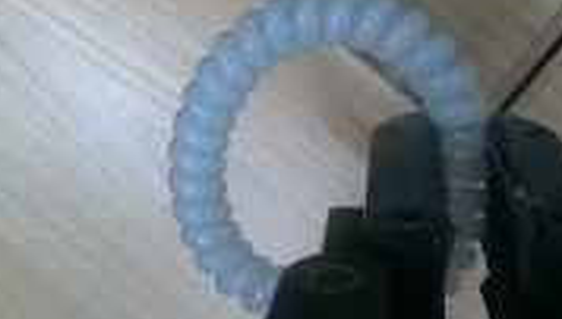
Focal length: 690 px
Looking at point [156, 238] and point [225, 96], what sits nearer the lens is point [225, 96].
For point [45, 137] versus point [487, 222], the deeper object is point [45, 137].
The z-distance from the camera to point [112, 36] is 18.7 cm.
The scene depth at point [102, 194] is 19.2 cm.
Point [20, 71] has a depth from the camera of 19.2 cm.
